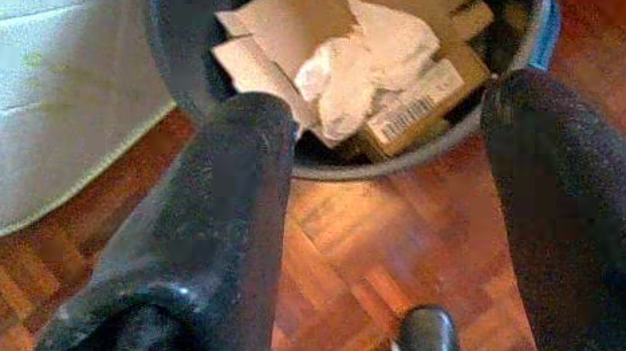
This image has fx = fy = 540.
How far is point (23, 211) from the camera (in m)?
0.634
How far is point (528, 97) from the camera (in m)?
0.083
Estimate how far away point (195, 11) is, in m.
0.459
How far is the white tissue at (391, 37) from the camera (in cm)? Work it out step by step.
Real span ≈ 6.1 cm
Endpoints: (366, 45), (428, 26)
Span in pixels = √((428 − 366)² + (45 − 26)²) = 65 px
Depth = focal length × real span / span in pixels = 540 × 6.1 / 65 = 50.7 cm
